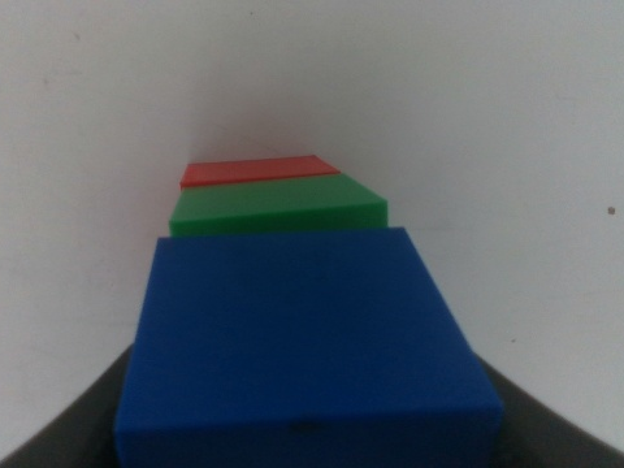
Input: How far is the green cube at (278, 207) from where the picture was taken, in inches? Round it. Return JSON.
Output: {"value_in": 7}
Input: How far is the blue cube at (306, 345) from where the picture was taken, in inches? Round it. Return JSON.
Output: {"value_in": 4}
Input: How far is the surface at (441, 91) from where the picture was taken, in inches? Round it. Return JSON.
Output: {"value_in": 9}
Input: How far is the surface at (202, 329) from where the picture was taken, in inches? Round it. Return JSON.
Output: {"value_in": 4}
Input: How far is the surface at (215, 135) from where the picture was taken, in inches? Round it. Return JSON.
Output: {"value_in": 9}
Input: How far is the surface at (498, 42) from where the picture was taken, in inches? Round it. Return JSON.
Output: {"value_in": 9}
